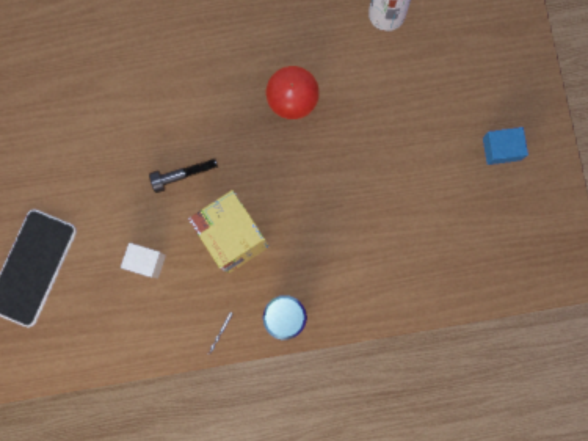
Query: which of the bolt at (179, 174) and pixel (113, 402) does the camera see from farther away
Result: pixel (113, 402)
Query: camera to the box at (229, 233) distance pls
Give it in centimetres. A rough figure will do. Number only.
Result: 104
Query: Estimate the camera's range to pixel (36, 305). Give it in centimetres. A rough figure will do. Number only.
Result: 115
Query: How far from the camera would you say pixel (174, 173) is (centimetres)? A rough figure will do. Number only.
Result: 115
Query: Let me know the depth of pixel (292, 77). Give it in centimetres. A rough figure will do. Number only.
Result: 112
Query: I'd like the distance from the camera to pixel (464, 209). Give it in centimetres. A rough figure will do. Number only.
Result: 116
